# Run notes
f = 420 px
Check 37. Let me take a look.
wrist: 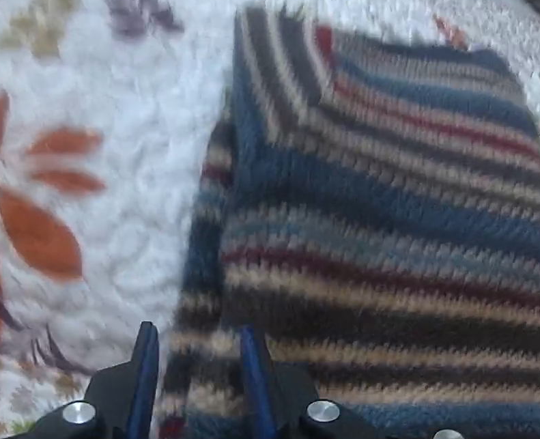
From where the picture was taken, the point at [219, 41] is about 305 mm away.
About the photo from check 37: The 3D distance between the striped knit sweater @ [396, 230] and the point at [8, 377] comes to 190 mm.
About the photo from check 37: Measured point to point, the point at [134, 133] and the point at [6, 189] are 81 mm apart.
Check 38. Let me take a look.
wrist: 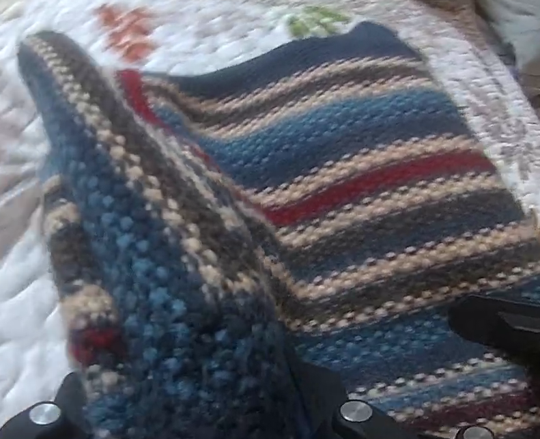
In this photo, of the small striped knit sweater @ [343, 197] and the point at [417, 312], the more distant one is the small striped knit sweater @ [343, 197].
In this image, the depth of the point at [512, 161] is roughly 491 mm.
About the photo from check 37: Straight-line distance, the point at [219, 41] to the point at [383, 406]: 274 mm.
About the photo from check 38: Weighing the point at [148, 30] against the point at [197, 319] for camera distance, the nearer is the point at [197, 319].
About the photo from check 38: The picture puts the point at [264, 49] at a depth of 389 mm.
